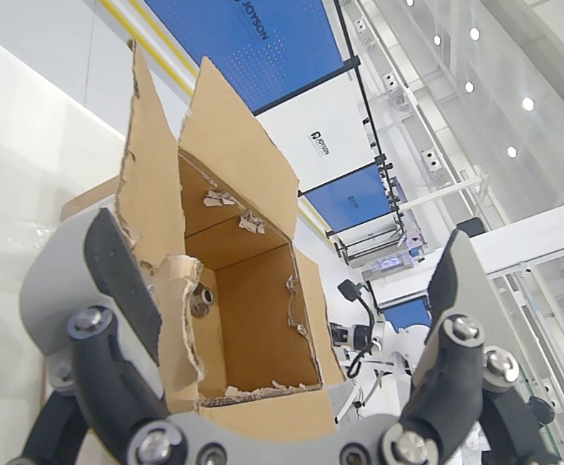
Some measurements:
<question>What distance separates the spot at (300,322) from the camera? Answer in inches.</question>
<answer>21.0 inches.</answer>
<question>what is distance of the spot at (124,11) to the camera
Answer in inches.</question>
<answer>74.7 inches.</answer>
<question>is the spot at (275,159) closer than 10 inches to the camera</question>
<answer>No.</answer>
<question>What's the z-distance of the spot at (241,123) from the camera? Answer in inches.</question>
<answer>17.5 inches.</answer>
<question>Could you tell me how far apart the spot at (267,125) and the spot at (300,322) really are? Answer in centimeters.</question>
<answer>267.8 centimeters.</answer>
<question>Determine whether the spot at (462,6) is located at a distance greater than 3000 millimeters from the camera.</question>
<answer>Yes.</answer>
